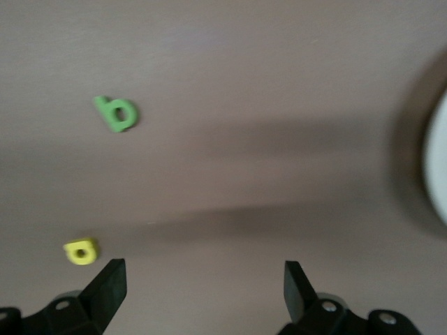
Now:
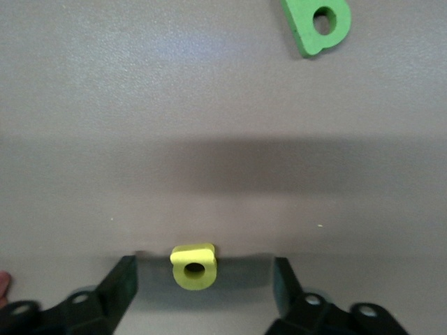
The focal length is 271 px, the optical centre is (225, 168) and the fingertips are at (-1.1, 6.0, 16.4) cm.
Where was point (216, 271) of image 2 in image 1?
[96, 252]
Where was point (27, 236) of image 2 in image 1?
out of view
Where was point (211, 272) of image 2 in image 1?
[90, 253]
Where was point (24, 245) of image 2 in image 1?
out of view
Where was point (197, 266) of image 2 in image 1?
[83, 250]
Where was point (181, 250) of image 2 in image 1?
[69, 243]
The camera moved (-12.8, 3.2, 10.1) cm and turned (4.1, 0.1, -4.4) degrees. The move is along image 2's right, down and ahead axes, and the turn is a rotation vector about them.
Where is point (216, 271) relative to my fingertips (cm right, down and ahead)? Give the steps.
Same point in image 1: (96, 252)
Lens distortion: small
With the camera's turn undone = (96, 252) rotated by (-4.1, -0.1, 4.4) degrees = (85, 263)
Shift in x = 85 - 216 = -131 px
Pixels from centre = 85 - 225 = -140 px
Depth = (focal length × move right - pixels from centre × move ahead) / shift = (271 × (-12.8) - (-140) × 10.1) / (-131) = (-3468.8 - (-1414)) / (-131) = -2054.8 / (-131) = 15.7 cm
Right of the camera = (x - centre x) × depth / focal length = (216 - 225) × 15.7 / 271 = -0.5 cm
Down from the camera = (y - centre y) × depth / focal length = (271 - 168) × 15.7 / 271 = 6.0 cm
From the fingertips = (right, down, depth) - fingertips = (-0.5, 6.0, 15.7) - (-1.1, 6.0, 16.4) = (0.6, 0.0, -0.7) cm
Between the fingers? yes
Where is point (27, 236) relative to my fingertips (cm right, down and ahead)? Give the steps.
Same point in image 1: out of view, so can't triangulate
Depth by eye ≈ 15.2 cm
Right of the camera = (x - centre x) × depth / focal length = (27 - 225) × 15.2 / 271 = -11.1 cm
Down from the camera = (y - centre y) × depth / focal length = (236 - 168) × 15.2 / 271 = 3.8 cm
From the fingertips = (right, down, depth) - fingertips = (-11.1, 3.8, 15.2) - (-1.1, 6.0, 16.4) = (-10.0, -2.2, -1.2) cm
Between the fingers? no
